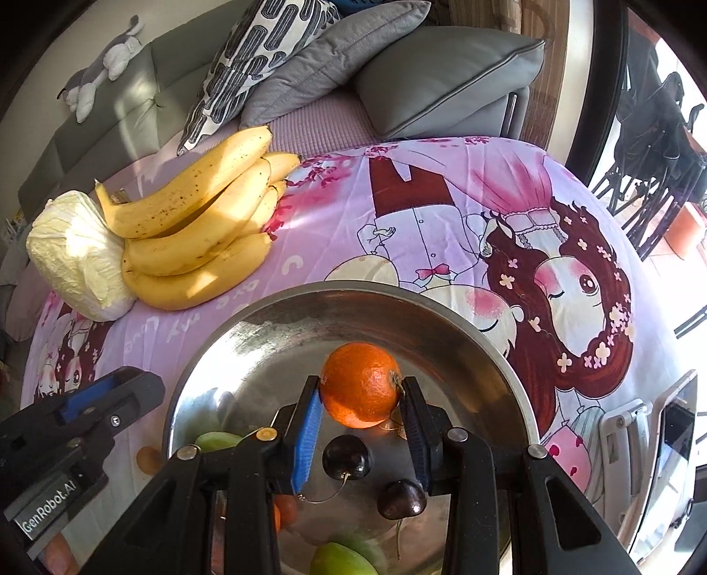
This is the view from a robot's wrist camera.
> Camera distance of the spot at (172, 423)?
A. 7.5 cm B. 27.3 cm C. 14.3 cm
C
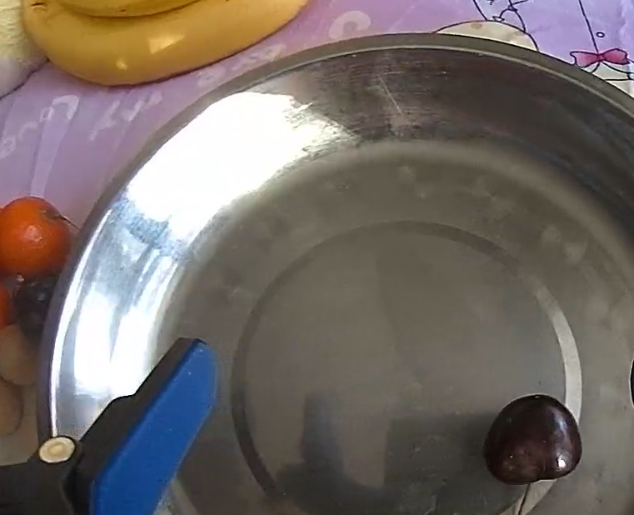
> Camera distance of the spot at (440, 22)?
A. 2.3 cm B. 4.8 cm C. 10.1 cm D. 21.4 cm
D
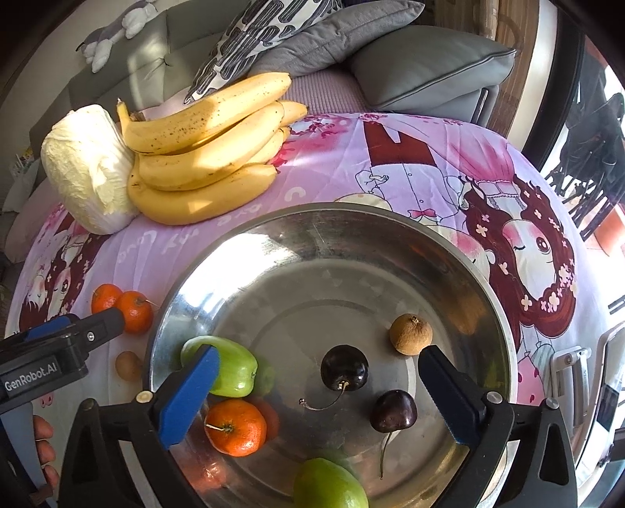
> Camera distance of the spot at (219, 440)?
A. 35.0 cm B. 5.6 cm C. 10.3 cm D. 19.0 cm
C
